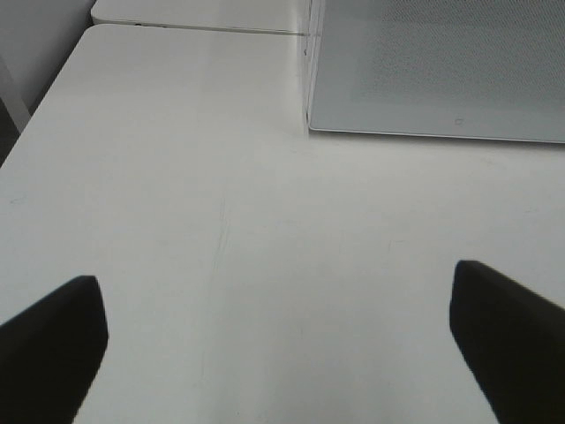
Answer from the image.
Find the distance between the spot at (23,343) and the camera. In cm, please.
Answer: about 8.6 cm
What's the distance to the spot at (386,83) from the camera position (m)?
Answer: about 0.510 m
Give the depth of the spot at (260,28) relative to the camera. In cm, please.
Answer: about 76.5 cm
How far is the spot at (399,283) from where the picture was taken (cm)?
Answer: about 44.0 cm
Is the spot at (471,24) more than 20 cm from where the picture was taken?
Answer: yes
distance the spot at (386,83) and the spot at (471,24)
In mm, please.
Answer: about 104 mm
